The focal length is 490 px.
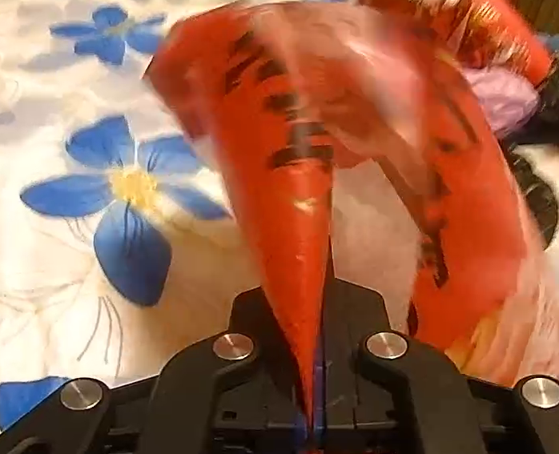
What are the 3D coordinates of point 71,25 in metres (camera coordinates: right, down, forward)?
(-0.154, -0.140, 0.316)

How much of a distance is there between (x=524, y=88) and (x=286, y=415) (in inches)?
10.93

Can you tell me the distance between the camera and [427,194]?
0.357ft

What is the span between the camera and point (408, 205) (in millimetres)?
109

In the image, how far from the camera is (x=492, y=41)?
30.4 centimetres

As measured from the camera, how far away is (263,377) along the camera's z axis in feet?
0.277

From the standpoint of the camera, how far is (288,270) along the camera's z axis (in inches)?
3.55

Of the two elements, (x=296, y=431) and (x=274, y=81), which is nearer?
(x=296, y=431)

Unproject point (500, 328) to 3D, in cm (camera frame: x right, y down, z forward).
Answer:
(5.4, 2.7, 11.3)

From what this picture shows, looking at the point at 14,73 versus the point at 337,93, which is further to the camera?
the point at 14,73

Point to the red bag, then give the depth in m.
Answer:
(313, 135), 0.096 m

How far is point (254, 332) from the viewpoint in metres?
0.095

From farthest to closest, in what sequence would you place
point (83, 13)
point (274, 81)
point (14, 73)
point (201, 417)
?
1. point (83, 13)
2. point (14, 73)
3. point (274, 81)
4. point (201, 417)

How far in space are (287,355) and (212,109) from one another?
2.26 inches

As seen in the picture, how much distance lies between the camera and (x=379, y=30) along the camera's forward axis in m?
0.111

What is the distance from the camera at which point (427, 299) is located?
111 mm

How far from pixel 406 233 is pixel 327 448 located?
0.174 ft
